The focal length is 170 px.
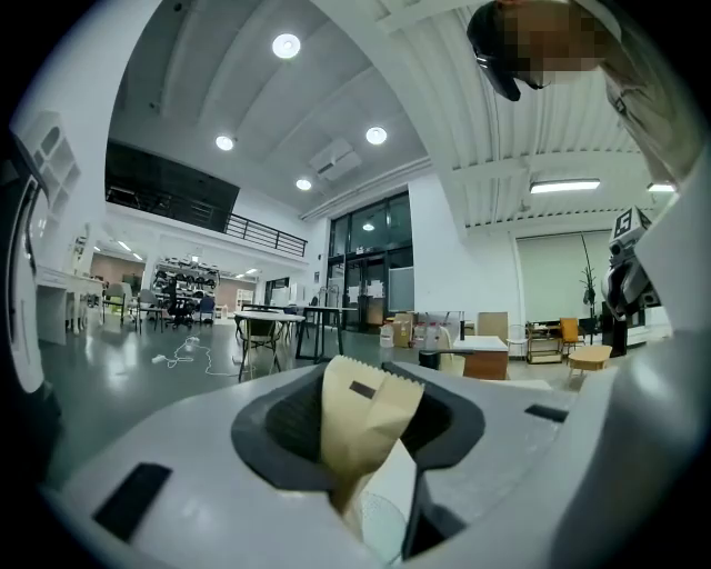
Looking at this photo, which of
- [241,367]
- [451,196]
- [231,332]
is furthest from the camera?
[231,332]

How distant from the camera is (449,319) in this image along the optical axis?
3077 mm

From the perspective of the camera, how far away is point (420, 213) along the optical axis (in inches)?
167.10

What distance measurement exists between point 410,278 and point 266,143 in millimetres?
6611

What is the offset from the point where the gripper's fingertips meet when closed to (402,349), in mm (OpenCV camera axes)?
(915, 1298, 3045)

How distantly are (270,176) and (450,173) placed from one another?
672.1 cm

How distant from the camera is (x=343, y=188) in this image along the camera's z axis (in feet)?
19.61

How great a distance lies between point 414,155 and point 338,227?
12.896 feet

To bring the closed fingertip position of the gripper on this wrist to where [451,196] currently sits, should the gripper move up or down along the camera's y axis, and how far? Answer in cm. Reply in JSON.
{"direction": "up", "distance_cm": 132.6}

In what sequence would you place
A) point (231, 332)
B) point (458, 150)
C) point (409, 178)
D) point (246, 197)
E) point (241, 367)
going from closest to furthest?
point (241, 367) → point (458, 150) → point (231, 332) → point (409, 178) → point (246, 197)

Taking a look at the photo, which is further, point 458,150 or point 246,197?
point 246,197

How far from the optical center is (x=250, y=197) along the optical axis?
5.30m

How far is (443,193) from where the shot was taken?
3876 millimetres

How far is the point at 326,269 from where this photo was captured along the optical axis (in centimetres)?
651.7

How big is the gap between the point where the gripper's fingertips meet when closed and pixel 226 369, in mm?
2098

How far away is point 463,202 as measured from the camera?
2528mm

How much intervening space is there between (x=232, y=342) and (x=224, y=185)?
5.90 m

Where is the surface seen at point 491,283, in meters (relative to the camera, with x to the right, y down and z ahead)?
(2.925, 0.041, 3.061)

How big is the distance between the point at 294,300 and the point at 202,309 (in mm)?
3296

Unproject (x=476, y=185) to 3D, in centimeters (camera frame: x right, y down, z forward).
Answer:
(186.8, -152.1, 207.8)

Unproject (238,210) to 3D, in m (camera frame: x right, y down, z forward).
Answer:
(-4.204, -2.549, 4.980)

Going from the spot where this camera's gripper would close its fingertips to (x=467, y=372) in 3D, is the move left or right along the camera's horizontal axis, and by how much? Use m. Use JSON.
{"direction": "right", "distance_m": 0.828}

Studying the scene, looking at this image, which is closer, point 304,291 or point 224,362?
point 224,362

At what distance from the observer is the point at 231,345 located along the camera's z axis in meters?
2.37

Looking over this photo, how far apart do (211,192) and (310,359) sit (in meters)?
6.76

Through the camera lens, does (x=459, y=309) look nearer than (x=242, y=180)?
Yes

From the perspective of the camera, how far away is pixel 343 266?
6.03m
